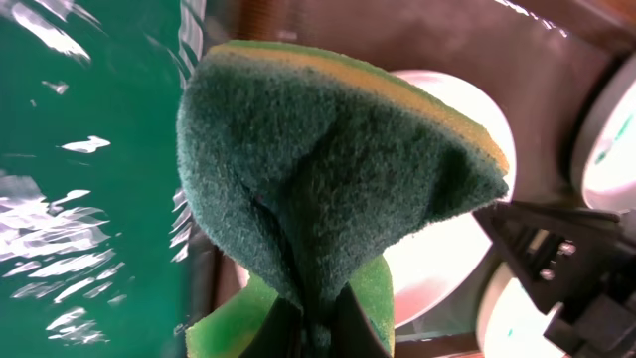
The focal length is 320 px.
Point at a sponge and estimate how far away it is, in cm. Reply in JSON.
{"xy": [330, 159], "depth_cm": 6.5}
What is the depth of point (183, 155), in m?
0.065
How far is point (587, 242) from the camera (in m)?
0.179
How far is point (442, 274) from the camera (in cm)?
24.2
